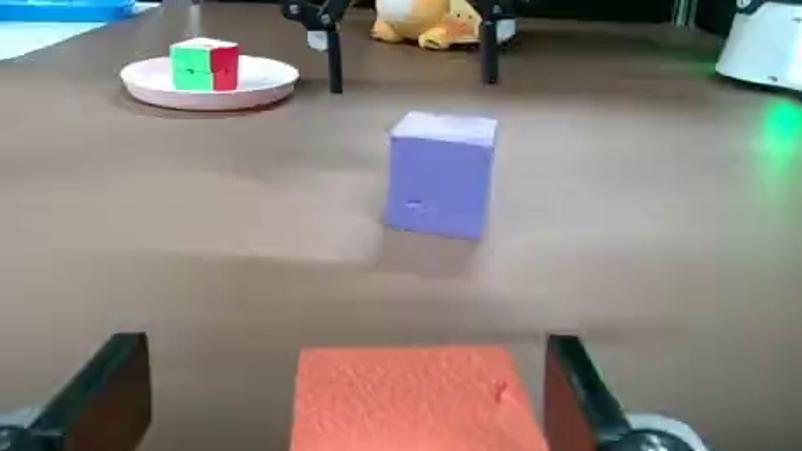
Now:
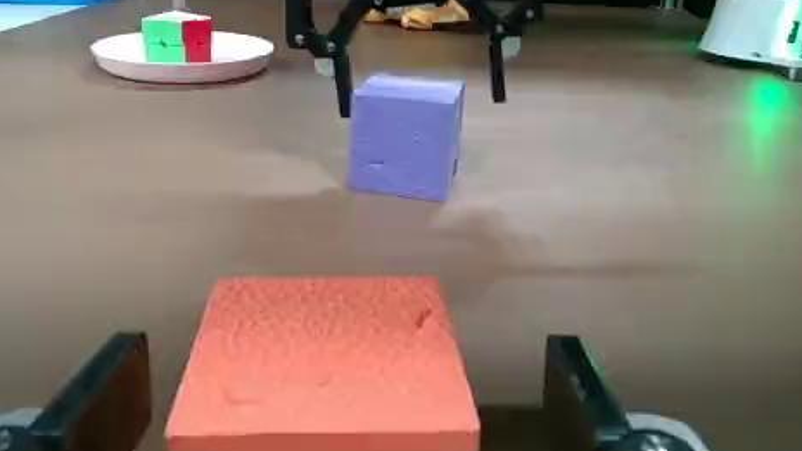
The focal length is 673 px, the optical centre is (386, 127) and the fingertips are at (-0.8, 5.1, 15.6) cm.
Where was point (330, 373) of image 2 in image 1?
out of view
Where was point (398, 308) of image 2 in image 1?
[476, 381]
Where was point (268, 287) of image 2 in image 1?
[350, 360]
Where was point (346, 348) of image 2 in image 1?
[435, 425]
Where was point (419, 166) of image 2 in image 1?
[456, 206]
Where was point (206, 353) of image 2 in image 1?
[306, 432]
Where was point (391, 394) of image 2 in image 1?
out of view
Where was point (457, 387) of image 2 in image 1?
out of view
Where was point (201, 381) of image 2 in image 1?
out of view
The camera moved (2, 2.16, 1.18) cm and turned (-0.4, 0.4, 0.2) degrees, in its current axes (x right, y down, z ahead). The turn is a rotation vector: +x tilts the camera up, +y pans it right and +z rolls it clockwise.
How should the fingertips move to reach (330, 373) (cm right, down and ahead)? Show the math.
In image 1: out of view, so can't triangulate
Depth ≈ 14.4 cm
Right of the camera = (x − centre x) × depth ÷ focal length = (330 − 386) × 14.4 ÷ 673 = -1.2 cm
Down from the camera = (y − centre y) × depth ÷ focal length = (373 − 127) × 14.4 ÷ 673 = 5.3 cm
Offset = (right, down, depth) − fingertips = (-1.2, 5.3, 14.4) − (-0.8, 5.1, 15.6) = (-0.4, 0.2, -1.2) cm
Between the fingers? yes
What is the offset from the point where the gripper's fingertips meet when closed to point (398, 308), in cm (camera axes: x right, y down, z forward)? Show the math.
In image 1: (476, 381)
Lens distortion: small
Corrected for the turn = (476, 381) rotated by (0.4, -0.4, -0.2) degrees = (472, 375)
Shift in x = 472 − 398 = 74 px
Pixels from centre = 472 − 386 = 86 px
Depth = (focal length × move right − pixels from centre × move ahead) ÷ shift = (673 × 2 − 86 × 1.18) ÷ 74 = (1346 − 101.48) ÷ 74 = 1244.52 ÷ 74 = 16.8 cm
Right of the camera = (x − centre x) × depth ÷ focal length = (398 − 386) × 16.8 ÷ 673 = 0.3 cm
Down from the camera = (y − centre y) × depth ÷ focal length = (308 − 127) × 16.8 ÷ 673 = 4.5 cm
Offset = (right, down, depth) − fingertips = (0.3, 4.5, 16.8) − (-0.8, 5.1, 15.6) = (1.1, -0.6, 1.2) cm
Between the fingers? maybe
